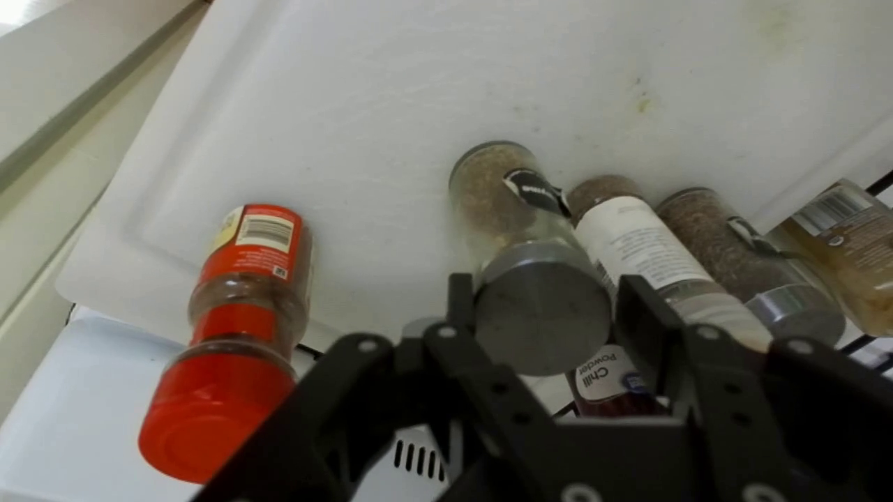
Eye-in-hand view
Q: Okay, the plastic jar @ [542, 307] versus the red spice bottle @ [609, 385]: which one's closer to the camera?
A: The plastic jar.
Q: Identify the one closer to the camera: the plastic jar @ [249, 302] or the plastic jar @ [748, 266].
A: The plastic jar @ [249, 302].
